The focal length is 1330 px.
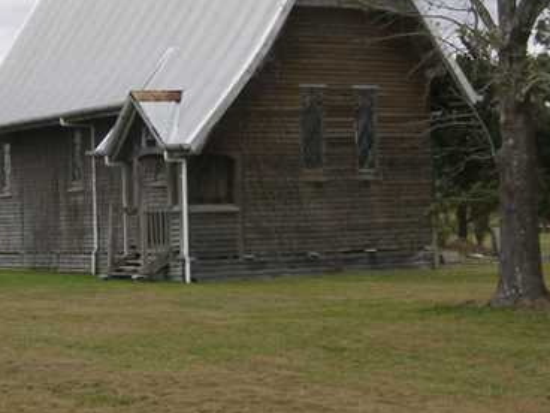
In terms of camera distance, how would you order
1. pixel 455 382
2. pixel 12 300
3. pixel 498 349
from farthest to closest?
pixel 12 300 → pixel 498 349 → pixel 455 382

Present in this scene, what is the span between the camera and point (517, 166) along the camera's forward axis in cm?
1951

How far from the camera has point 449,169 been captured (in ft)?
114

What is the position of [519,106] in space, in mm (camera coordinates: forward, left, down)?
(19524, -3483, -1433)

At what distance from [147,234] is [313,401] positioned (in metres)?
18.0

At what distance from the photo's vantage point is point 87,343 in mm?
16238

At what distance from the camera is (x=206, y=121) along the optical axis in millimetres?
26759

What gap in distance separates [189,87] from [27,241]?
9.90 meters

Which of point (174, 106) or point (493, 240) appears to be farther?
point (493, 240)

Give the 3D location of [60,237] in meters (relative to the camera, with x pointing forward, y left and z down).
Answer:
(34.62, 5.61, 0.81)

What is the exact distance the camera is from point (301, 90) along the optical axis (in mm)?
30001

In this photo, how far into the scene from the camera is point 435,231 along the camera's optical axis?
3274 cm

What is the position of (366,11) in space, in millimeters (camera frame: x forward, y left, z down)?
(30342, -2070, -4415)

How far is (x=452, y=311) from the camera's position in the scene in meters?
19.4

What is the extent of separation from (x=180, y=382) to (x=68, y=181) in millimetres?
22048

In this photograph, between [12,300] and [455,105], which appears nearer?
[12,300]

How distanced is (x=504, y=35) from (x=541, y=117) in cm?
1347

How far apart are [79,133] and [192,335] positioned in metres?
17.3

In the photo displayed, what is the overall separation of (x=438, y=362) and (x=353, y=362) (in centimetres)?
87

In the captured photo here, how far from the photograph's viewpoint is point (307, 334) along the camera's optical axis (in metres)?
16.9

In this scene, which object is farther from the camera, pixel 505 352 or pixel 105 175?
pixel 105 175

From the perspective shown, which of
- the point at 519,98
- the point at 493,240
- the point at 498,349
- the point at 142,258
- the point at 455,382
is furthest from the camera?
the point at 493,240

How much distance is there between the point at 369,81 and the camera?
3114 cm
